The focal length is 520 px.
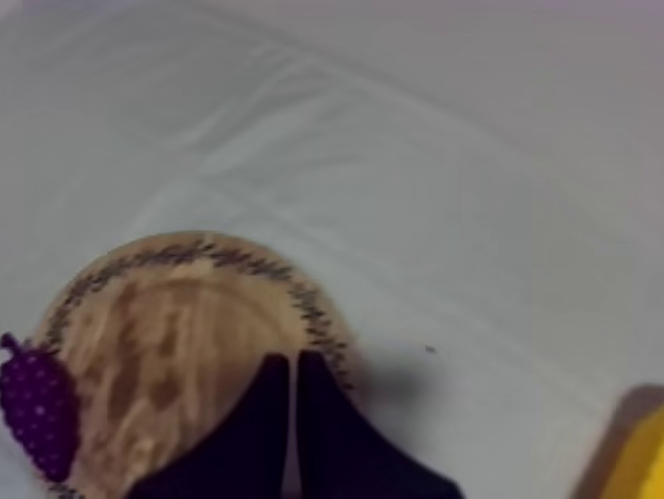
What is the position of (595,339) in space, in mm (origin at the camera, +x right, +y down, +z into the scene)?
(246, 83, 430)

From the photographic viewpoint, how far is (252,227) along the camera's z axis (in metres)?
0.474

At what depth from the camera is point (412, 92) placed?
549 mm

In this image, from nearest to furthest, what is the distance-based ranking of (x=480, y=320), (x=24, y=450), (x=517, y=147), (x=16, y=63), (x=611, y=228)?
(x=24, y=450)
(x=480, y=320)
(x=611, y=228)
(x=517, y=147)
(x=16, y=63)

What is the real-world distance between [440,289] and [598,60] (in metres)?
0.412

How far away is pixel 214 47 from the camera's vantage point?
0.581 meters

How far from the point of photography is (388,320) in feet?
1.435

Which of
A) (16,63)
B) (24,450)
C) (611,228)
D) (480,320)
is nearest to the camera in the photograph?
(24,450)

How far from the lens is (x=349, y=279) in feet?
1.487

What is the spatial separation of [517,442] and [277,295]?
24.1 centimetres

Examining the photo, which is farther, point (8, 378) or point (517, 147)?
point (517, 147)

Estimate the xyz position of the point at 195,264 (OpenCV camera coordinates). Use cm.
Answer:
(-12.2, 1.4, 45.1)

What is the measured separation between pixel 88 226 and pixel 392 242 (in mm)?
298

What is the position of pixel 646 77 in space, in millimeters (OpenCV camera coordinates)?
(429, -233, 580)

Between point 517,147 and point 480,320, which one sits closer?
point 480,320

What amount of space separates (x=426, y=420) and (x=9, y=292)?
1.345ft

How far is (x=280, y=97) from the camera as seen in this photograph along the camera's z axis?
0.544 metres

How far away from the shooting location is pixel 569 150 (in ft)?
1.701

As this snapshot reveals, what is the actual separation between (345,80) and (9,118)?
41.6 cm

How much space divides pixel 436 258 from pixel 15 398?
385mm

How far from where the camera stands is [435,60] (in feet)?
1.878

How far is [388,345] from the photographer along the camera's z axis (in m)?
0.428

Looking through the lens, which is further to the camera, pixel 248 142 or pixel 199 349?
pixel 248 142
